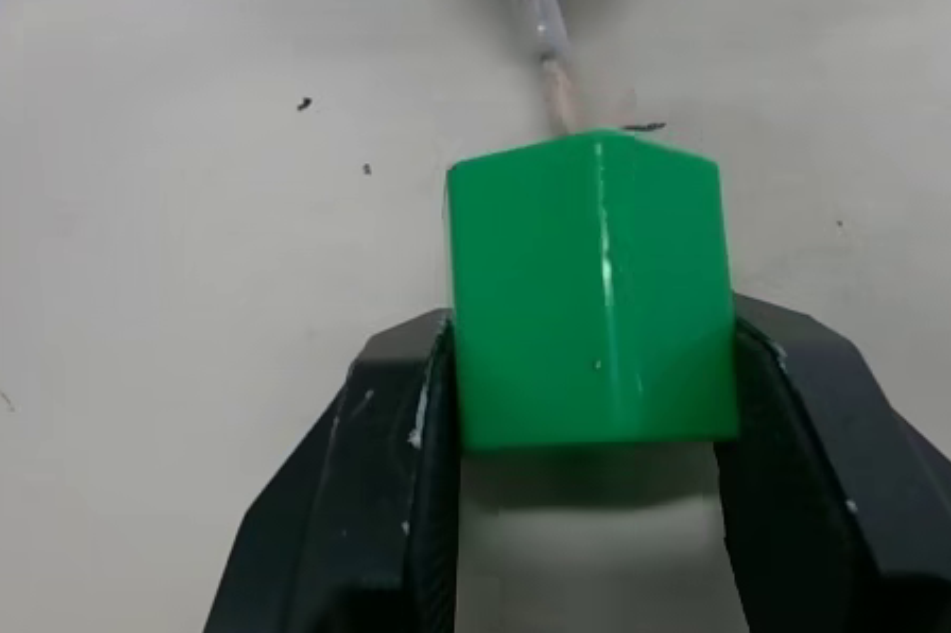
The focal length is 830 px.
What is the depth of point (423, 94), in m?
0.118
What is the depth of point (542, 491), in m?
0.092
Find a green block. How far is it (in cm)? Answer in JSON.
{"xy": [591, 277], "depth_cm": 7.7}
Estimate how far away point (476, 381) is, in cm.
8.2
